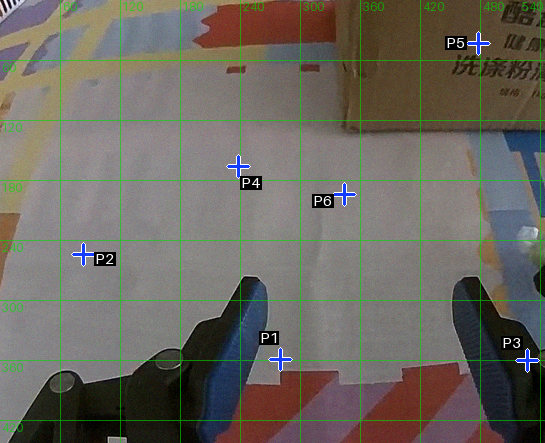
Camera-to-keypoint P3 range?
About 6.8 cm
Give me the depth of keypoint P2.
About 20.0 cm
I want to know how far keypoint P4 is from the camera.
About 21.2 cm
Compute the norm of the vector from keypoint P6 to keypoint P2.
About 14.7 cm
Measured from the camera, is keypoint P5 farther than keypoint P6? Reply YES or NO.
NO
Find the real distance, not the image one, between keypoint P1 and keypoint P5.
About 16.6 cm
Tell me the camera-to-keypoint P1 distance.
About 16.4 cm
